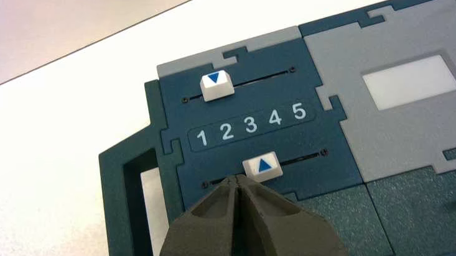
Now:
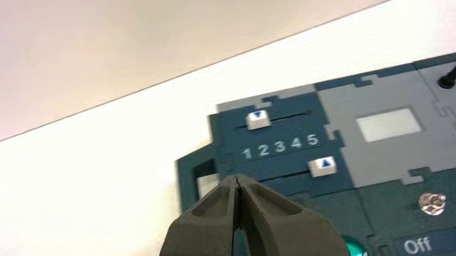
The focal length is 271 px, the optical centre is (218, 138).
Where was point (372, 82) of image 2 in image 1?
[385, 19]
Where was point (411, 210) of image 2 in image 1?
[449, 214]
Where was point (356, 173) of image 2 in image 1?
[365, 159]
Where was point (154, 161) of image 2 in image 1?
[94, 147]
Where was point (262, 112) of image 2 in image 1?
[222, 74]
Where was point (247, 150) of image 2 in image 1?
[203, 133]
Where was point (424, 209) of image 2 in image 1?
out of view
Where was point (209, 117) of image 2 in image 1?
[146, 85]
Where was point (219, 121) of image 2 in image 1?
[160, 91]
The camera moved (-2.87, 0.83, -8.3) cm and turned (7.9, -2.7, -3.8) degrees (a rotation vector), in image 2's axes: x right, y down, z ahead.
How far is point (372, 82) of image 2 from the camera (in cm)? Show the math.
Same point in image 1: (385, 19)
Lens distortion: small
Corrected for the turn = (385, 19) rotated by (-7.9, 2.7, 3.8) degrees = (401, 70)
Parallax in x = 401 − 372 = 29 px
Pixels from centre = 401 − 218 = 183 px
Depth = (focal length × move right − pixels from centre × move ahead) ÷ parallax = (271 × (-2.87) − 183 × (-8.3)) ÷ 29 = (-777.77 − (-1518.9)) ÷ 29 = 741.13 ÷ 29 = 25.6 cm
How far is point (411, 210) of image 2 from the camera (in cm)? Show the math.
Same point in image 1: (449, 214)
Lens distortion: small
Corrected for the turn = (449, 214) rotated by (-7.9, 2.7, 3.8) degrees = (479, 278)
Parallax in x = 479 − 411 = 68 px
Pixels from centre = 479 − 218 = 261 px
Depth = (focal length × move right − pixels from centre × move ahead) ÷ parallax = (271 × (-2.87) − 261 × (-8.3)) ÷ 68 = (-777.77 − (-2166.3)) ÷ 68 = 1388.53 ÷ 68 = 20.4 cm
